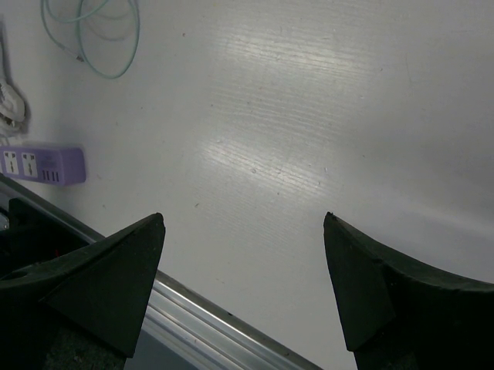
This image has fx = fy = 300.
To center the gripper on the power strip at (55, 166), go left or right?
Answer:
left
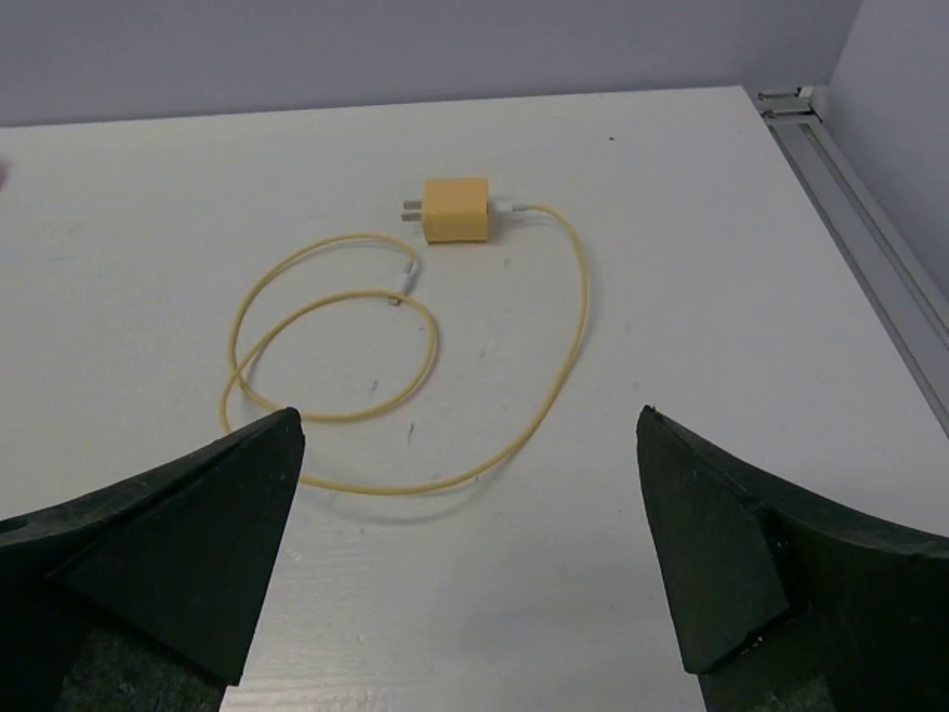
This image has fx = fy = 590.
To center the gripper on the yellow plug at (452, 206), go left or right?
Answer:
left
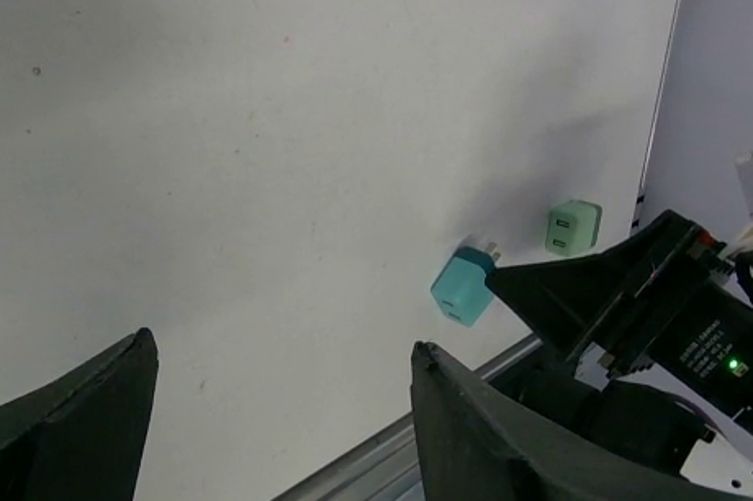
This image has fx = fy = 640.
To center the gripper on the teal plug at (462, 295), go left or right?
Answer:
right
